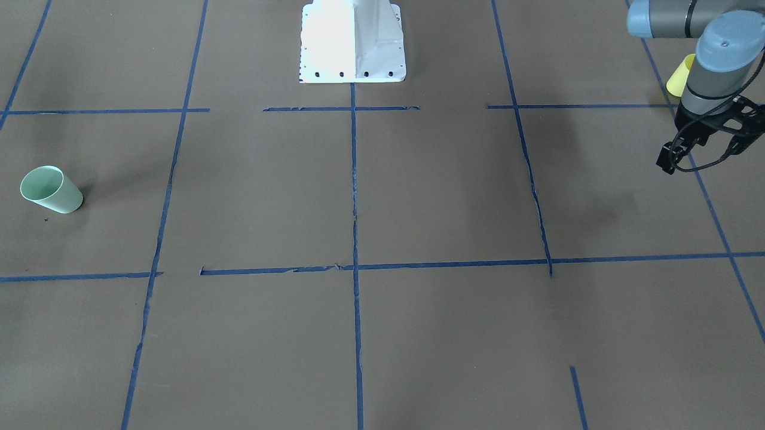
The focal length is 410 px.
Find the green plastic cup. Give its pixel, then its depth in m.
(46, 186), 0.833 m
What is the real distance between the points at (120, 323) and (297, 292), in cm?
32.9
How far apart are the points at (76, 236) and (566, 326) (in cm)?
99.3
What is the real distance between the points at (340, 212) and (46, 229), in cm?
59.4
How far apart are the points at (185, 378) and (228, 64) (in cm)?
73.3
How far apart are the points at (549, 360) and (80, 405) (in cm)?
83.8
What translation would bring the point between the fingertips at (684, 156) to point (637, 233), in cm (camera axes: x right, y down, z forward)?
-6.7, 15.8, 4.6
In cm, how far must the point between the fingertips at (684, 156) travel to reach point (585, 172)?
18.5
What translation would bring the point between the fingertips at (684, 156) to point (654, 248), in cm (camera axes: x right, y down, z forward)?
-3.8, 19.1, 3.4
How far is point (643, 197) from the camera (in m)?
0.931
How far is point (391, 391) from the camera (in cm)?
74.7
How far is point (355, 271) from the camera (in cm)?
83.4
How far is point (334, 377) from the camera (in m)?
0.752
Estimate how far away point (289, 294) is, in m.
0.809
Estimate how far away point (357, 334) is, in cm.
78.1
